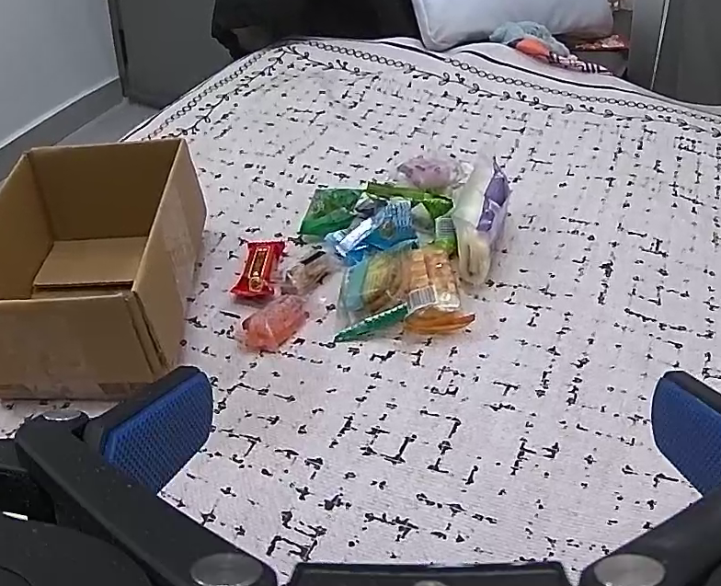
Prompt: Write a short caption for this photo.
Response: Packaged snacks beside a cardboard box on a bed

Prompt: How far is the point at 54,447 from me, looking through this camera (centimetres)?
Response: Approximately 8.4 cm.

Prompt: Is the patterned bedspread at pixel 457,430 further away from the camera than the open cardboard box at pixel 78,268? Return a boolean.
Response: False

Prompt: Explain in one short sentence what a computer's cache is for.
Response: A cache keeps frequently used data close at hand so it can be accessed faster.

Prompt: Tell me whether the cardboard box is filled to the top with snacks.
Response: No, it looks empty.

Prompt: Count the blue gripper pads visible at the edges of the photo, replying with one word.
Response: Two

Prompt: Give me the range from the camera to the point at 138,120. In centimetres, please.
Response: 175.8 cm from the camera.

